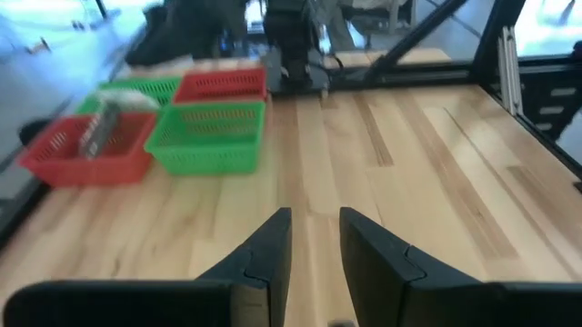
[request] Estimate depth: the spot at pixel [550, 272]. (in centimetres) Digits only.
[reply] 29.2
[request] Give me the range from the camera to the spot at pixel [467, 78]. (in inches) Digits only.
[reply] 22.4
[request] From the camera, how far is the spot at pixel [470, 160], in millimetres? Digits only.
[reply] 417
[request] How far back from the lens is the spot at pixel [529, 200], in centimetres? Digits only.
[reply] 36.0
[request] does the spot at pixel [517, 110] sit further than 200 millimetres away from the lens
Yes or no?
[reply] yes
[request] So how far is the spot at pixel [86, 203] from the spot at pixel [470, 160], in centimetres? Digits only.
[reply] 53.3
